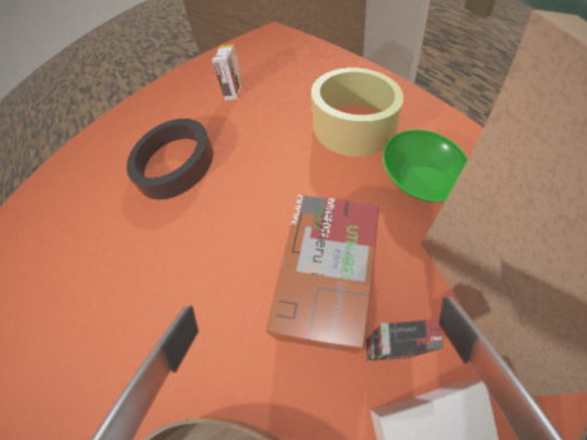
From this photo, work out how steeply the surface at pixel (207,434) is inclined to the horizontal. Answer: Approx. 0°
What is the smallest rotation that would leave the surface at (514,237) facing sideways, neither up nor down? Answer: Approx. 0°
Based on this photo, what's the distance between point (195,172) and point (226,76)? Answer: Approx. 135 millimetres
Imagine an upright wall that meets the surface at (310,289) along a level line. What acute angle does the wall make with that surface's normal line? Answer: Approx. 0°
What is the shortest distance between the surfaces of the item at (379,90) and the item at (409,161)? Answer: Approx. 8 millimetres
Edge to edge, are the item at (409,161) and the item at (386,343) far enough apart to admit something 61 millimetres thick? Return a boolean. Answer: True
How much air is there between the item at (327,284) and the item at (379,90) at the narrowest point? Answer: Approx. 84 millimetres
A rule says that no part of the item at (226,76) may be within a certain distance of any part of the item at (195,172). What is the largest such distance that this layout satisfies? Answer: Approx. 64 millimetres
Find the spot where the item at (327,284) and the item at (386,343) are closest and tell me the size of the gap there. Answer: Approx. 5 millimetres
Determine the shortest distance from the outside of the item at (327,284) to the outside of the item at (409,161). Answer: Approx. 36 millimetres
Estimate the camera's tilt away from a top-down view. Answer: Approx. 30°
